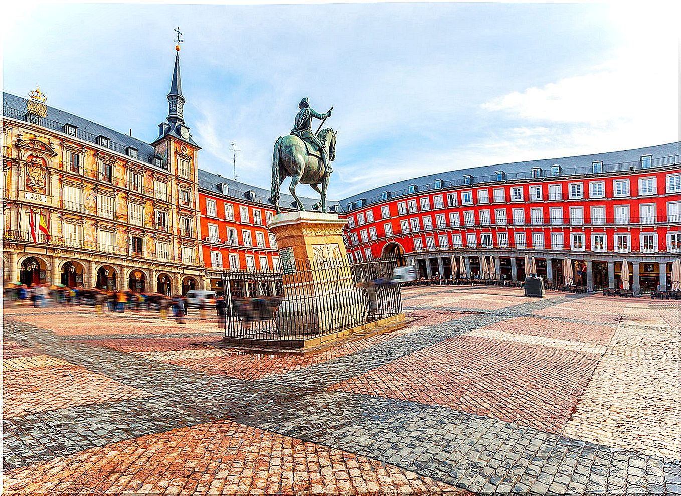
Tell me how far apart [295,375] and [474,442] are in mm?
2965

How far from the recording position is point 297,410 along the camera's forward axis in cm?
426

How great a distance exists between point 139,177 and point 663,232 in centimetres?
5079

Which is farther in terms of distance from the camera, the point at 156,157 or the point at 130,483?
the point at 156,157

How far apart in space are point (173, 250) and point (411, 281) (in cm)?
2455

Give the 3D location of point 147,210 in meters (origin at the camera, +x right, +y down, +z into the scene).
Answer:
(-18.86, -3.68, 36.31)

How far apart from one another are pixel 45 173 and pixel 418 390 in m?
34.7

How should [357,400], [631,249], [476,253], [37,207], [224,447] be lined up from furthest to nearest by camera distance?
1. [476,253]
2. [631,249]
3. [37,207]
4. [357,400]
5. [224,447]

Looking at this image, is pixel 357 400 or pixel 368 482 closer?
pixel 368 482

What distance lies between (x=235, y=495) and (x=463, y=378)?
3711mm

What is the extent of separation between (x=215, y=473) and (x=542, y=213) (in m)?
45.4

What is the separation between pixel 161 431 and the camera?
12.3ft

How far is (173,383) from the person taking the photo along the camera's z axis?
211 inches

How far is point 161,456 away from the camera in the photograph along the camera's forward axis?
3.25 m

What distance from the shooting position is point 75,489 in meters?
2.78

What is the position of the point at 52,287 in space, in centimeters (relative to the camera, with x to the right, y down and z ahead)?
(-1847, 251, 2384)

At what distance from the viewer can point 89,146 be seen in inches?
1247

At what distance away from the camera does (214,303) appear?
72.6ft

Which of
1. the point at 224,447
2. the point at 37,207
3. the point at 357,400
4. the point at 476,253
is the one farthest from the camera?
the point at 476,253

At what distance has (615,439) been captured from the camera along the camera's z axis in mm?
3699

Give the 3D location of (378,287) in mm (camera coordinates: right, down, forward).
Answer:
(1064, 1099, 10430)

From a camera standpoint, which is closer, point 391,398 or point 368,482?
point 368,482

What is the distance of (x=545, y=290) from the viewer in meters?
30.4
